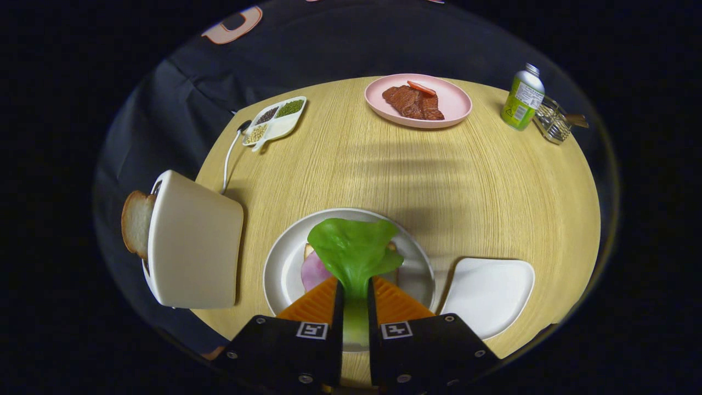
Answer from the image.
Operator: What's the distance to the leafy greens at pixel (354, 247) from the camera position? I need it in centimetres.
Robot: The camera is 14.5 centimetres from the leafy greens at pixel (354, 247).
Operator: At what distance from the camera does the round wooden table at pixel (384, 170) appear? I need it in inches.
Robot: The camera is 10.0 inches from the round wooden table at pixel (384, 170).
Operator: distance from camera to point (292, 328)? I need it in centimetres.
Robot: About 6.0 centimetres.
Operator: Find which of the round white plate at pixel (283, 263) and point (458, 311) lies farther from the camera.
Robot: Probably the round white plate at pixel (283, 263).
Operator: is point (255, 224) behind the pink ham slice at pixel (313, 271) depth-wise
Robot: yes
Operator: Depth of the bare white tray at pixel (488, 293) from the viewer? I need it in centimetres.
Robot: Around 14.8 centimetres.
